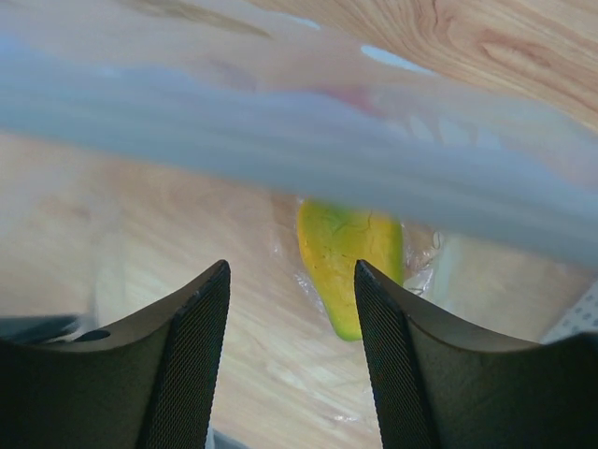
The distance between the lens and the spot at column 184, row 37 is 25.6 cm.
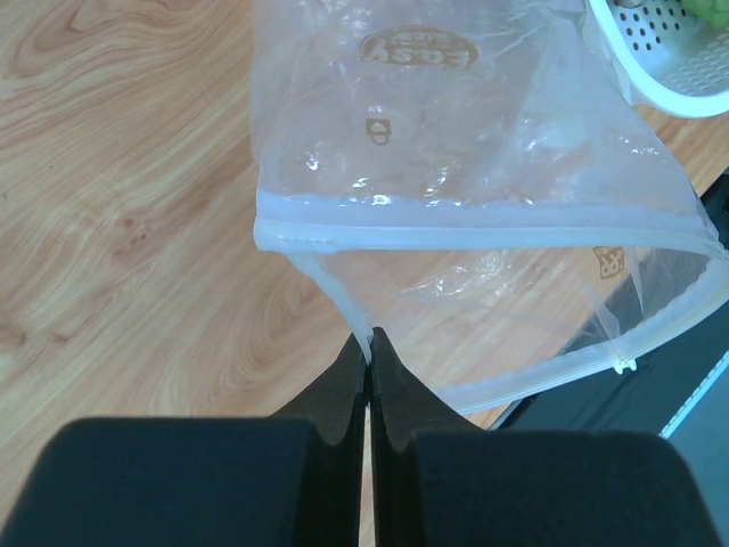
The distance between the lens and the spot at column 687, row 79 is 30.9 cm.
